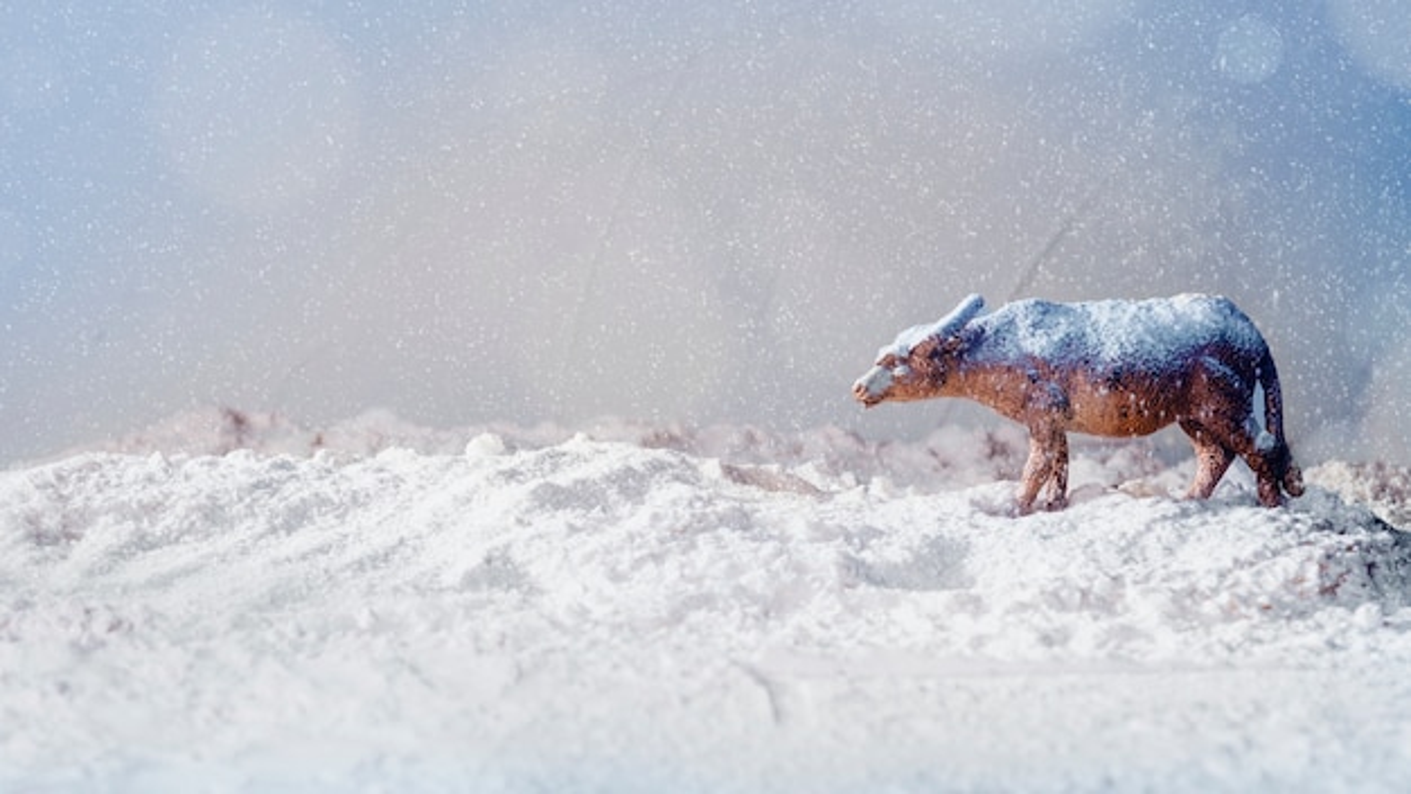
Prompt: At what distance from the camera does the toy buffalo figurine appear?
Response: Approximately 19.5 inches

Prompt: Depth reading at point (x=1015, y=328)?
Response: Approximately 20.0 inches

Prompt: Identify whichever of point (x=918, y=368) and point (x=927, y=682) lies farther from the camera.
Response: Point (x=918, y=368)

Prompt: the depth at point (x=1191, y=375)?
Response: Approximately 19.7 inches

